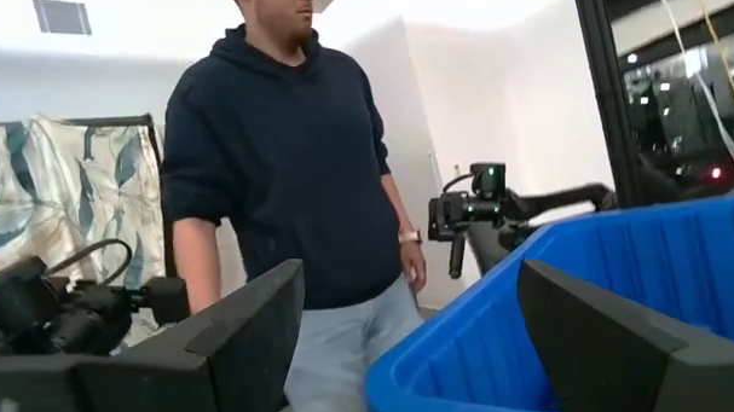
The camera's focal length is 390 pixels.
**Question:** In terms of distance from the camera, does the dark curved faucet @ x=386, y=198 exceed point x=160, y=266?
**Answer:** not visible

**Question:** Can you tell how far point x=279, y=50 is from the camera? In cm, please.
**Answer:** 75.3

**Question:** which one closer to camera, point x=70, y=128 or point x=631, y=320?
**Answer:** point x=631, y=320

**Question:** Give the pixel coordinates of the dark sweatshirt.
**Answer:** x=285, y=170

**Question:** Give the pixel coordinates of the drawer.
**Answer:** not found

